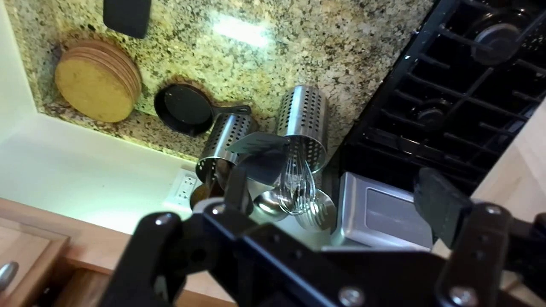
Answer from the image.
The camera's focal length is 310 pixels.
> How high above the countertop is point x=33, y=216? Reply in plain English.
It's 19.4in up.
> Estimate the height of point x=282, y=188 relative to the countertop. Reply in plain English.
It's 8.7in up.
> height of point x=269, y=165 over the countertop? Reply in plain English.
Its height is 9.8in.
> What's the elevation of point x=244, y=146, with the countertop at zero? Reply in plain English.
Its height is 9.8in.
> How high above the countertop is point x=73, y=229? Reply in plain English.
Its height is 19.4in.
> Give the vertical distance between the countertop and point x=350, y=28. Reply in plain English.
Its height is 0.0in.
